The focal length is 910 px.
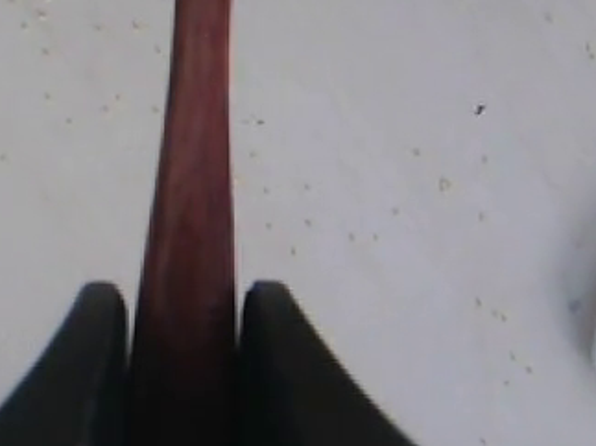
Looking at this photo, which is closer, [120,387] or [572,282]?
[120,387]

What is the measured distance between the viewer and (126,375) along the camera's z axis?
0.103 m

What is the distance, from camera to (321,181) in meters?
0.306

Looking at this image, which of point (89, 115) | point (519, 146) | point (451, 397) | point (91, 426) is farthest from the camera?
point (451, 397)

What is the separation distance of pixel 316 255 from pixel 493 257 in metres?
0.060

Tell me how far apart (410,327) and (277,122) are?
3.35 inches

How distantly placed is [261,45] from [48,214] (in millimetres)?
89

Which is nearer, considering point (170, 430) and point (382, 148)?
point (170, 430)

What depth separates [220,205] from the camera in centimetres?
10.2

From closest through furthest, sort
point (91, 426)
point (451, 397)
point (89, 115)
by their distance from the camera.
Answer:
point (91, 426) → point (89, 115) → point (451, 397)

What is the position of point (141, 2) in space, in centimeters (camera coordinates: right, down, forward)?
(-4.9, -7.0, 28.0)

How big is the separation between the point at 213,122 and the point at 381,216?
0.214m

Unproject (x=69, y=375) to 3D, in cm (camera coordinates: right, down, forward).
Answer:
(-2.3, 1.5, 9.2)

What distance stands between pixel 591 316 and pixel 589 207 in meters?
0.039

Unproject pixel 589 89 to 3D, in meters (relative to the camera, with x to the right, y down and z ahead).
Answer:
(0.095, -0.045, 0.312)

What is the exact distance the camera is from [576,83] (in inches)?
12.23

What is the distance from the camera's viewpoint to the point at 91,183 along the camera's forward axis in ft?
0.961

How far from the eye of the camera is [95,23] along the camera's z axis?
27.9 cm

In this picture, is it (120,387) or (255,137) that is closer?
(120,387)

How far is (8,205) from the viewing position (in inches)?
11.44

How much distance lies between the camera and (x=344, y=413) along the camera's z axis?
89 millimetres

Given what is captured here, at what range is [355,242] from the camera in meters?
0.314

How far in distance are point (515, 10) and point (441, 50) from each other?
0.088 feet
